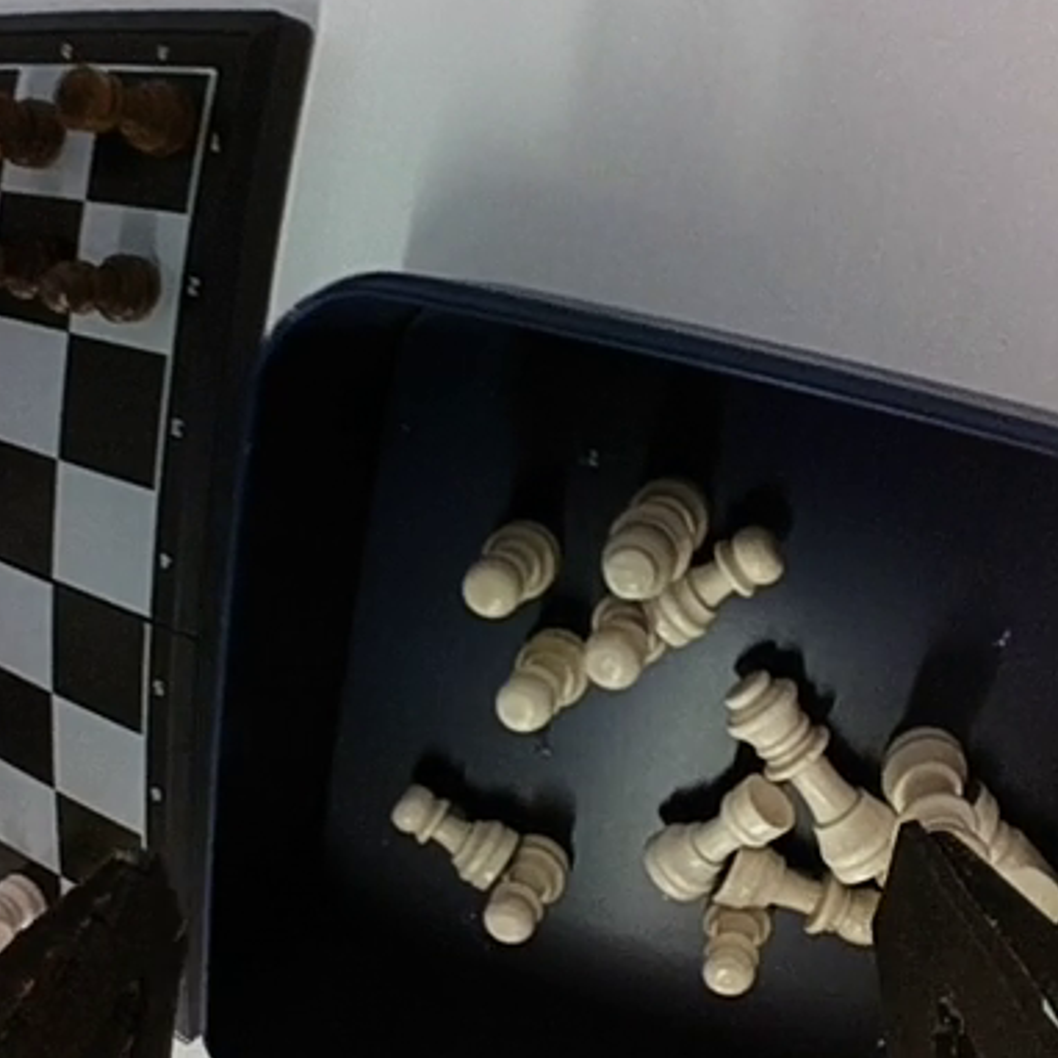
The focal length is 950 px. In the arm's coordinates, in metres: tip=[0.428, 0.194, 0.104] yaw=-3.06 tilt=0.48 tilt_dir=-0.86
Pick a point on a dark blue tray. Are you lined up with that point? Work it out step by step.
Dark blue tray: pixel (361, 588)
Where the gripper would land: (656, 670)
Offset right in the picture: about -0.070 m
Offset up in the picture: about 0.007 m
Picture right, in the arm's axes = (cos(yaw), sin(yaw)) = (cos(-3.06), sin(-3.06)) = (-0.997, -0.082)
Picture up, in the arm's axes = (-sin(yaw), cos(yaw)) = (0.082, -0.997)
Move = offset right * picture right + offset up * picture up = -0.070 * (-0.997, -0.082) + 0.007 * (0.082, -0.997) = (0.070, -0.001) m
Goal = tip + move = (0.428, 0.194) + (0.070, -0.001) = (0.498, 0.193) m
Distance to move = sqrt(0.070^2 + (-0.001)^2) = 0.070 m
Lined up (within 0.02 m)? 0.070 >= 0.02, so no
